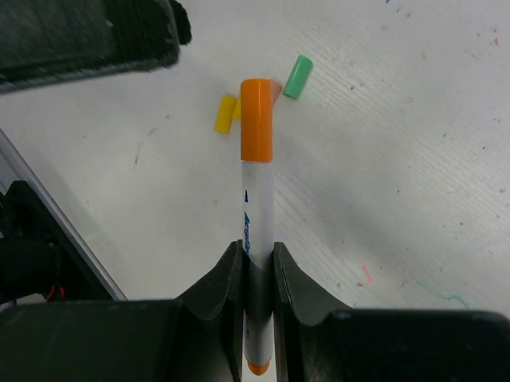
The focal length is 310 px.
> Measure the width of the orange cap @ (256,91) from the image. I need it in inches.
0.4in
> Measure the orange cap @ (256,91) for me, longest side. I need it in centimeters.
2.9cm
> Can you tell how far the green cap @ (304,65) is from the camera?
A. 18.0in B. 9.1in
B.
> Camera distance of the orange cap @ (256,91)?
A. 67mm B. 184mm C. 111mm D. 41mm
C.
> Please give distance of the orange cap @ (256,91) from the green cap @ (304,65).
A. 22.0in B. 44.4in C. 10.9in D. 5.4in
D.
